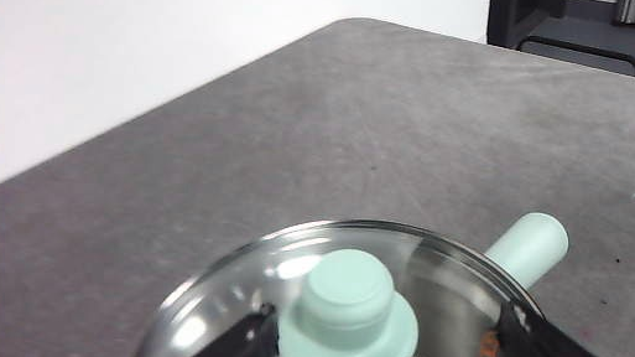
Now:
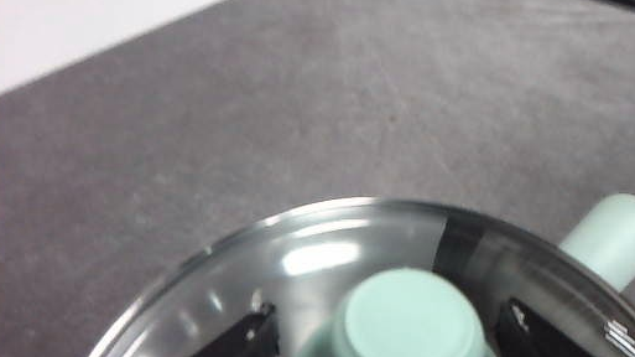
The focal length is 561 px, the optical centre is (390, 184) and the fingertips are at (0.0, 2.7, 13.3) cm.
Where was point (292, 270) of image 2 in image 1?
[285, 275]
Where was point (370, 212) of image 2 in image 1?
[341, 232]
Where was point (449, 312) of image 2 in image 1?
[370, 268]
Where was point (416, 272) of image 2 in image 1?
[354, 249]
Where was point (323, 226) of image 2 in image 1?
[306, 241]
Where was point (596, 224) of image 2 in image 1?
[511, 236]
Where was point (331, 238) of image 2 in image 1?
[313, 252]
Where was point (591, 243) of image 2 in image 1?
[506, 250]
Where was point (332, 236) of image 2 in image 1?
[313, 248]
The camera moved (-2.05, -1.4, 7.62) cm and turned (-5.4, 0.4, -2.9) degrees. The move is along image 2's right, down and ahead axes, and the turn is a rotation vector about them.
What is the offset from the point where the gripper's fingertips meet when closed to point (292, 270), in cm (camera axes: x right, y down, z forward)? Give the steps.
Match in image 1: (285, 275)
Lens distortion: small
With the camera's turn undone = (285, 275) rotated by (5.4, -0.4, 2.9) degrees = (279, 216)
Parallax in y = 216 - 270 = -54 px
Pixels from centre = 216 - 184 = 32 px
Depth = (focal length * move down - pixels from centre * move ahead) / parallax = (561 * (-1.4) - 32 * 7.62) / (-54) = (-785.4 - 243.84) / (-54) = -1029.24 / (-54) = 19.1 cm
Right of the camera = (x - centre x) * depth / focal length = (292 - 390) * 19.1 / 561 = -3.3 cm
Down from the camera = (y - centre y) * depth / focal length = (270 - 184) * 19.1 / 561 = 2.9 cm
From the fingertips = (right, down, depth) - fingertips = (-3.3, 2.9, 19.1) - (0.0, 2.7, 13.3) = (-3.3, 0.2, 5.8) cm
Between the fingers? no
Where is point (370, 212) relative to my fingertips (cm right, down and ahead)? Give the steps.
Match in image 1: (341, 232)
Lens distortion: small
With the camera's turn undone = (341, 232) rotated by (5.4, -0.4, 2.9) degrees = (336, 176)
Parallax in y = 176 - 212 = -36 px
Pixels from centre = 176 - 184 = -8 px
Depth = (focal length * move down - pixels from centre * move ahead) / parallax = (561 * (-1.4) - (-8) * 7.62) / (-36) = (-785.4 - (-60.96)) / (-36) = -724.44 / (-36) = 20.1 cm
Right of the camera = (x - centre x) * depth / focal length = (370 - 390) * 20.1 / 561 = -0.7 cm
Down from the camera = (y - centre y) * depth / focal length = (212 - 184) * 20.1 / 561 = 1.0 cm
From the fingertips = (right, down, depth) - fingertips = (-0.7, 1.0, 20.1) - (0.0, 2.7, 13.3) = (-0.7, -1.7, 6.8) cm
Between the fingers? no
